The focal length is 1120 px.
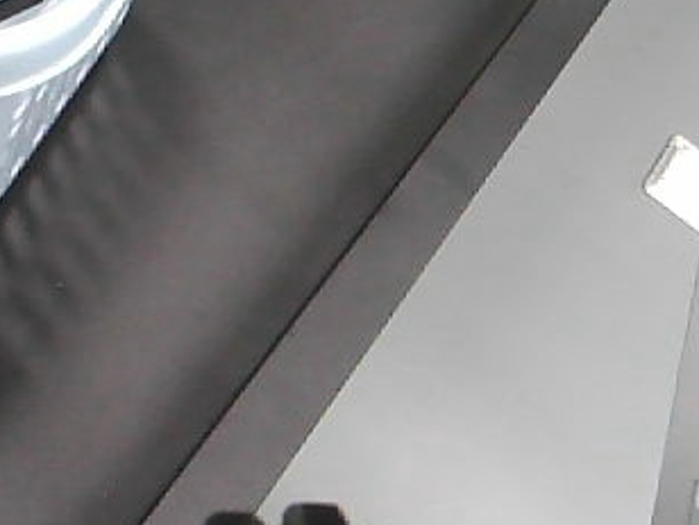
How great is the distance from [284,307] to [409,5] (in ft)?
0.574

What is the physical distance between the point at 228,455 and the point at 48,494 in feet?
0.259

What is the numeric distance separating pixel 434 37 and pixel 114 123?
16.2 cm

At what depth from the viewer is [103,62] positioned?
457 mm

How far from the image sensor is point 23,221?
1.353ft

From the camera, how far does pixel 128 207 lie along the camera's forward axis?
1.411 ft

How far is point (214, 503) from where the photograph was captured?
1.055 ft

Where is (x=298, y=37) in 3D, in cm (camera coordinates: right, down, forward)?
(-2.2, -9.8, 49.9)

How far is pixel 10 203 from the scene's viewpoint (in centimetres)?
41.4

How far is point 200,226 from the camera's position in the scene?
0.438 metres

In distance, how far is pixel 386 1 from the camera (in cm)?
52.7

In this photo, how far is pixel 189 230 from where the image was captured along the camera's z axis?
0.434 metres

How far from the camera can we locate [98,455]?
15.01 inches

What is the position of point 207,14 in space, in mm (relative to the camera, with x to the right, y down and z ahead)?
(-61, -106, 487)

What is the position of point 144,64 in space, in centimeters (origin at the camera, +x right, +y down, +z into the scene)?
(-8.4, -8.1, 46.3)

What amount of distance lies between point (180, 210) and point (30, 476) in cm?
12.1

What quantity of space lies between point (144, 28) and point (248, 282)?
0.123 m
